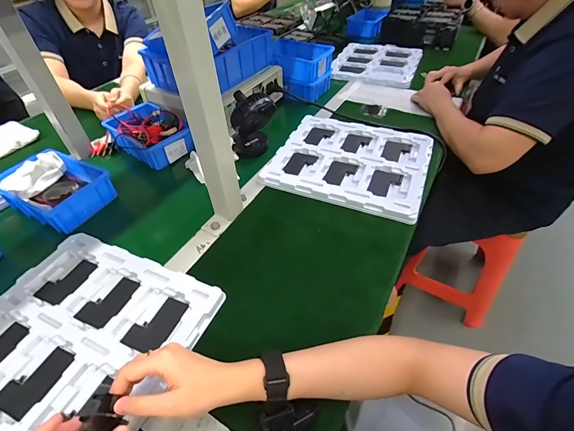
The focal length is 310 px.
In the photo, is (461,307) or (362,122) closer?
(362,122)

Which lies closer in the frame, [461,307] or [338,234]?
[338,234]

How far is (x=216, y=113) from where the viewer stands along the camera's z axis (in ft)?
1.43

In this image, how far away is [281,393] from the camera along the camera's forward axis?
12.55 inches

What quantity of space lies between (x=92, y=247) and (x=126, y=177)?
244 mm

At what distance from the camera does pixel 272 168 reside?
0.65m

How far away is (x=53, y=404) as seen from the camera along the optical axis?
1.178ft

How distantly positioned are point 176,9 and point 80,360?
1.428 ft

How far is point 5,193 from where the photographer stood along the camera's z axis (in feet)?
1.87

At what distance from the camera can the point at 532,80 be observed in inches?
21.33

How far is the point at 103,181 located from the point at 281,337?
45.3cm

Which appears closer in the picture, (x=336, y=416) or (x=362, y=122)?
(x=336, y=416)

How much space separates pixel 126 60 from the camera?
1035 millimetres

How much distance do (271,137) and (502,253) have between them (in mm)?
810

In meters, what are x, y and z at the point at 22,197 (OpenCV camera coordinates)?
(-0.498, -0.034, 0.580)

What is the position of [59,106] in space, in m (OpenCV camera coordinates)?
(-0.487, -0.232, 0.659)

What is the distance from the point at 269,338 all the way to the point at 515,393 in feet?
0.90

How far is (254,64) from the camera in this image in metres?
0.80

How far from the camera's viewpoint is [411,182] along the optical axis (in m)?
0.60

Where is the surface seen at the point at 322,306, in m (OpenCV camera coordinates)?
(0.053, 0.135, 0.458)

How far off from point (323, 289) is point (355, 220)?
0.15 m

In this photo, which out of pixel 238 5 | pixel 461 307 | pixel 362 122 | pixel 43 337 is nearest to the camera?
pixel 43 337

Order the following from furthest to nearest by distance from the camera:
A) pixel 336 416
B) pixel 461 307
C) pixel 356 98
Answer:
pixel 461 307 > pixel 356 98 > pixel 336 416
